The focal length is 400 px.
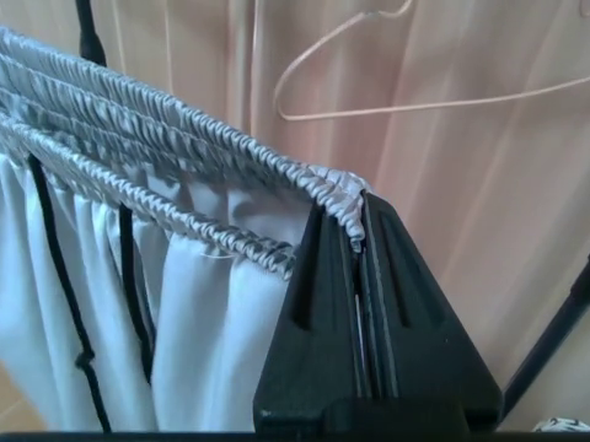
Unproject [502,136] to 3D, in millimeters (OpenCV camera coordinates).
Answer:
(329, -134, 602)

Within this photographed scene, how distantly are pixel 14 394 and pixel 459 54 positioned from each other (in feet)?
4.095

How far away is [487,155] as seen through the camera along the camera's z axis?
2.067ft

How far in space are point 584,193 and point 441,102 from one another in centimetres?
26.4

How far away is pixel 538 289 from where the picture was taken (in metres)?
0.703

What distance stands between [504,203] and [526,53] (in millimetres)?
241

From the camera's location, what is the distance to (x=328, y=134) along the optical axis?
2.484ft

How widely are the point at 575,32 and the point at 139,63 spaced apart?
819 mm

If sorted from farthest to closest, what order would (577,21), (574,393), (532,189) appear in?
(574,393) → (532,189) → (577,21)

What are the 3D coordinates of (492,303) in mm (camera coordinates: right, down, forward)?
(396, 166, 761)

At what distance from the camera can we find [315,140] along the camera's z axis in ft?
2.542

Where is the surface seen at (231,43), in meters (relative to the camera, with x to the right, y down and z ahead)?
(-0.118, -0.337, 0.756)

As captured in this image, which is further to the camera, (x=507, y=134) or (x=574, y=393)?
(x=574, y=393)

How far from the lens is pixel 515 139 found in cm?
59.2

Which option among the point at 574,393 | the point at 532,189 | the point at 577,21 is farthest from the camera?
the point at 574,393

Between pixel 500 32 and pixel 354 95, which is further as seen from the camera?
pixel 354 95

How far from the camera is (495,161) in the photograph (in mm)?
626

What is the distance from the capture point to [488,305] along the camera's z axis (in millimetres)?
767

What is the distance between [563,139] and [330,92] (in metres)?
0.384

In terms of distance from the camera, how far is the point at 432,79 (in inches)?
23.75

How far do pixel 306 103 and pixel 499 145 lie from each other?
348 millimetres

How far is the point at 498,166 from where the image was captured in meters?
0.628

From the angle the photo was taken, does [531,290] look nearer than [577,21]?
No
